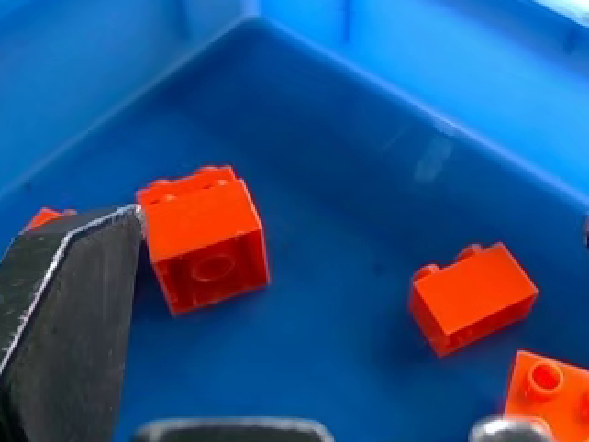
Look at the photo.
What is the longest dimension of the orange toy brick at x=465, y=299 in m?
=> 0.032 m
